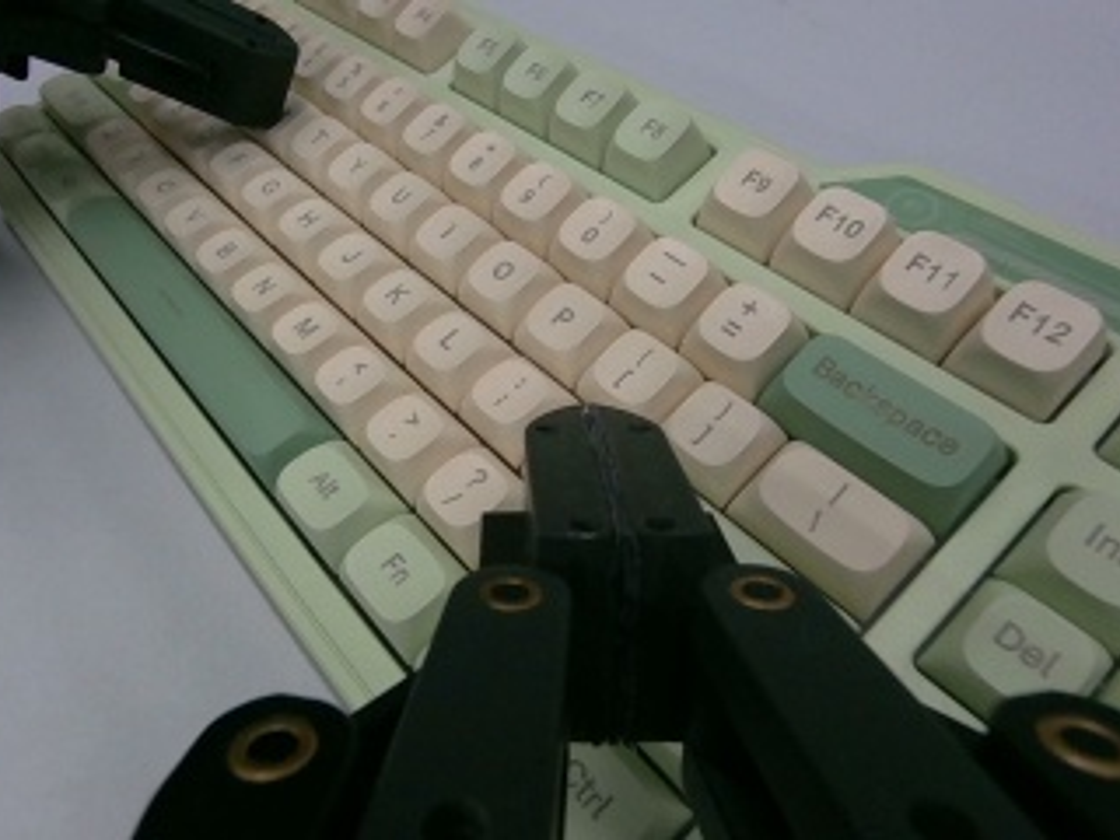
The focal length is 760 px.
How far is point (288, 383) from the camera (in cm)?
16.4
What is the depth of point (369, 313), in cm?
16.4
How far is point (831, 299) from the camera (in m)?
0.14
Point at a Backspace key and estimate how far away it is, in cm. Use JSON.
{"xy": [883, 428], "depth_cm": 12.2}
